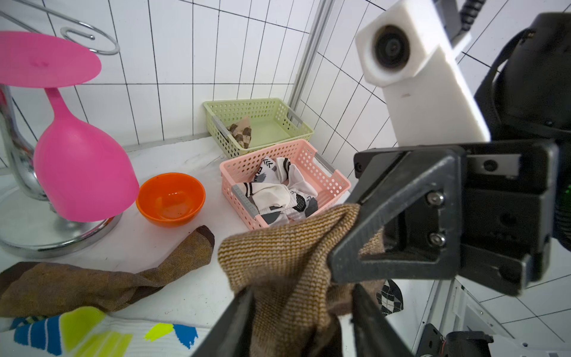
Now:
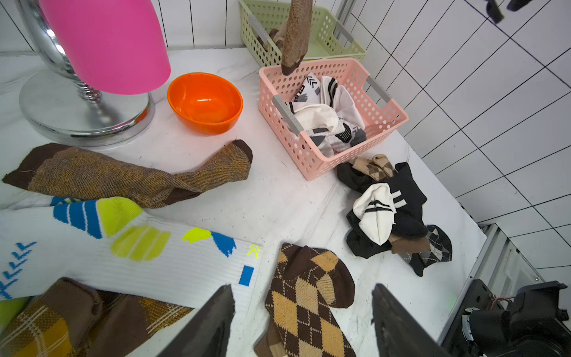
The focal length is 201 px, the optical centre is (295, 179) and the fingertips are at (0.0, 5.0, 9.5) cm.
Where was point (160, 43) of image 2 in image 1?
[128, 174]
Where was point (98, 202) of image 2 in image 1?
[62, 317]
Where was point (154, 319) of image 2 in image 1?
out of view
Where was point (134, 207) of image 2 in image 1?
[97, 314]
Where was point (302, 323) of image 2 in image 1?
out of view
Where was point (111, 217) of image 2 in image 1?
[73, 330]
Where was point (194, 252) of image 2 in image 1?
[155, 351]
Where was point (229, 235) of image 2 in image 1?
[191, 324]
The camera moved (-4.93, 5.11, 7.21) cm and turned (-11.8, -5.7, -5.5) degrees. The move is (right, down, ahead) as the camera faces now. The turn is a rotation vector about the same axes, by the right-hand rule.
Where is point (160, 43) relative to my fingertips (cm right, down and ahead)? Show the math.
Same point in image 1: (128, 174)
Lens distortion: small, but non-square pixels can throw off triangulation
Depth by eye ≈ 19.7 cm
Right of the camera ≈ -13.4 cm
Down from the camera ≈ -12.5 cm
From the fingertips = (right, down, depth) - fingertips = (-13.4, -12.5, 19.7) - (0.0, 5.0, 9.5) = (-13.4, -17.5, 10.2) cm
Would closing now pinch that exact spot? no
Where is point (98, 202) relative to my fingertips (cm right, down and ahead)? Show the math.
Same point in image 1: (62, 317)
Lens distortion: small, but non-square pixels can throw off triangulation
Depth by eye ≈ 22.7 cm
Right of the camera ≈ -22.4 cm
Down from the camera ≈ 2.4 cm
From the fingertips = (right, down, depth) - fingertips = (-22.4, 2.4, 22.7) - (0.0, 5.0, 9.5) = (-22.4, -2.6, 13.2) cm
Would closing now pinch that exact spot? no
